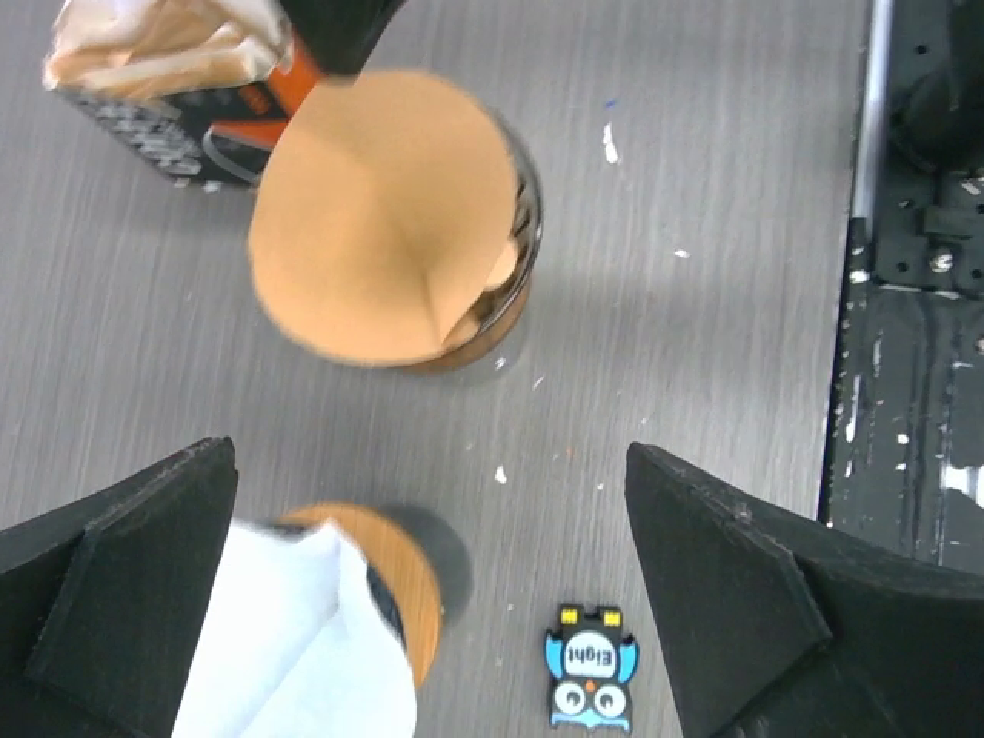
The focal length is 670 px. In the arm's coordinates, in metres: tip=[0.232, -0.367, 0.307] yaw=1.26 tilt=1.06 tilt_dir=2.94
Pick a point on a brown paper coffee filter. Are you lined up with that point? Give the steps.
Brown paper coffee filter: pixel (388, 191)
Where the gripper would land if lowered straight down: (519, 478)
Offset right in the picture ≈ -0.032 m
Offset up in the picture ≈ 0.103 m
Picture right, in the arm's axes = (cos(yaw), sin(yaw)) = (cos(1.26), sin(1.26)) = (0.306, 0.952)
Picture up, in the arm's axes = (-sin(yaw), cos(yaw)) = (-0.952, 0.306)
Move = offset right · picture right + offset up · picture up = -0.032 · (0.306, 0.952) + 0.103 · (-0.952, 0.306) = (-0.108, 0.001) m
Target = tip + move = (0.232, -0.367) + (-0.108, 0.001) = (0.124, -0.366) m
Distance to move = √((-0.108)² + 0.001²) = 0.108 m
Lined up (within 0.02 m)? 0.108 ≥ 0.02, so no
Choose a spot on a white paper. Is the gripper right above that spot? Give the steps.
White paper: pixel (302, 672)
Where the gripper would land if lowered straight down: (519, 478)
Offset right in the picture ≈ -0.058 m
Offset up in the picture ≈ -0.068 m
Picture right, in the arm's axes = (cos(yaw), sin(yaw)) = (cos(1.26), sin(1.26)) = (0.306, 0.952)
Picture up, in the arm's axes = (-sin(yaw), cos(yaw)) = (-0.952, 0.306)
Move = offset right · picture right + offset up · picture up = -0.058 · (0.306, 0.952) + (-0.068) · (-0.952, 0.306) = (0.047, -0.076) m
Target = tip + move = (0.232, -0.367) + (0.047, -0.076) = (0.279, -0.443) m
Distance to move = √(0.047² + (-0.076)²) = 0.089 m
Lined up (within 0.02 m)? 0.089 ≥ 0.02, so no
